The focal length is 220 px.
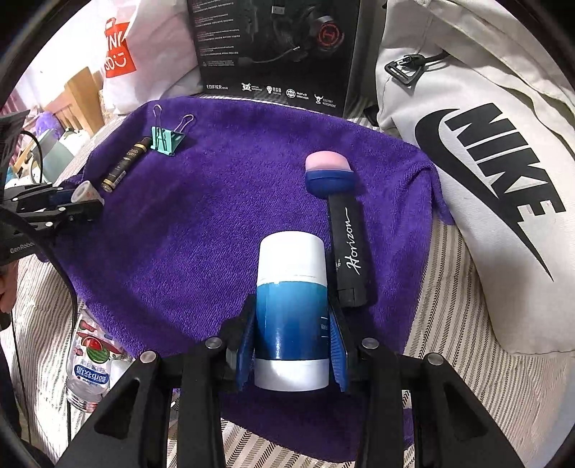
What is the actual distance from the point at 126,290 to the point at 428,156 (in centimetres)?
25.0

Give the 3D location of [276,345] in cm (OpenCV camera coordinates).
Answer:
(-0.7, 4.2, 8.5)

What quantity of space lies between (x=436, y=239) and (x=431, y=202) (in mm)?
45

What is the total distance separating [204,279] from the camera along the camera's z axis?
0.440ft

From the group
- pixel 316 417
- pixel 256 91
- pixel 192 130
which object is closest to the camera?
pixel 316 417

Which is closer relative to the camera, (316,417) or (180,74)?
(316,417)

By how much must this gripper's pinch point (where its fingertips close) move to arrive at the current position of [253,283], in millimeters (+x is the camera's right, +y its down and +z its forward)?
(-24, -12, 4)

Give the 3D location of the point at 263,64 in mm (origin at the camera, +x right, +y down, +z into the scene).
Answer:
(-33, -208, 192)

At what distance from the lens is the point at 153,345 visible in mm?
109

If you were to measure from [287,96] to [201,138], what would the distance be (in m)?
0.113

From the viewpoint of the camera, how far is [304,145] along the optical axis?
6.97 inches

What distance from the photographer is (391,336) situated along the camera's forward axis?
0.092 metres

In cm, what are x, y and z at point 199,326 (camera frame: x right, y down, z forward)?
(-5.6, 5.0, 12.0)

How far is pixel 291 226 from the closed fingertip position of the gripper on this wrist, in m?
0.053

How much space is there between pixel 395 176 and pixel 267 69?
7.50 inches

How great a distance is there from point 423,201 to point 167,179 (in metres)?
0.209

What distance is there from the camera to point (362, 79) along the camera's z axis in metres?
0.187

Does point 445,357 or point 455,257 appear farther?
point 455,257

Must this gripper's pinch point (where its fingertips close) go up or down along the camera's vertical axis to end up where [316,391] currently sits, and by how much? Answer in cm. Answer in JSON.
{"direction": "down", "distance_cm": 4.4}

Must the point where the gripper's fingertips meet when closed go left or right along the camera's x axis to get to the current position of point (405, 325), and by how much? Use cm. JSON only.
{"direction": "right", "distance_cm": 5.3}

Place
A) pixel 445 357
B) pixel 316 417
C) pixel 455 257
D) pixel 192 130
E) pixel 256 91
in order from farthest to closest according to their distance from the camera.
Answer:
pixel 256 91 > pixel 192 130 > pixel 455 257 > pixel 445 357 > pixel 316 417

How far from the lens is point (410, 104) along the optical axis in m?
0.139

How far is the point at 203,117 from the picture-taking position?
194 mm

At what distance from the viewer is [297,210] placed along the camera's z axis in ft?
0.513

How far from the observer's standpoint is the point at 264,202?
6.30 inches

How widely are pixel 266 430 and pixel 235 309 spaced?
0.238 feet
